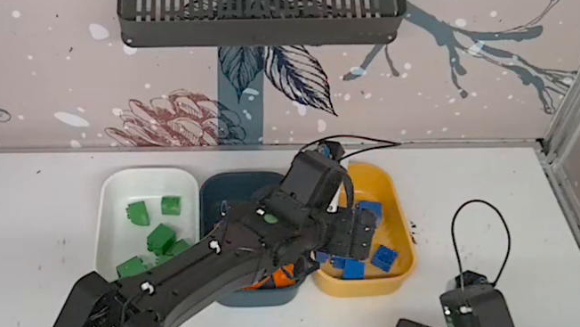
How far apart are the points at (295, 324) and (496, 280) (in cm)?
32.1
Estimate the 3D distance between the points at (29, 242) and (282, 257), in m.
0.55
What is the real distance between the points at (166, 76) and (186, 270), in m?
0.62
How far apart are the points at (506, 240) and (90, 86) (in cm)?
75.4
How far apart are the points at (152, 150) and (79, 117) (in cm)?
15.3
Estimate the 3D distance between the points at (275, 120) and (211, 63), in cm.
17.4
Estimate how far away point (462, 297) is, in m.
0.70
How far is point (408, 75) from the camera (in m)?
1.17
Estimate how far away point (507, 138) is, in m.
1.28
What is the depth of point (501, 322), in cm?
67.6
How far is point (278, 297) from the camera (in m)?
1.03
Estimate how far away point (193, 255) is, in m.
0.65
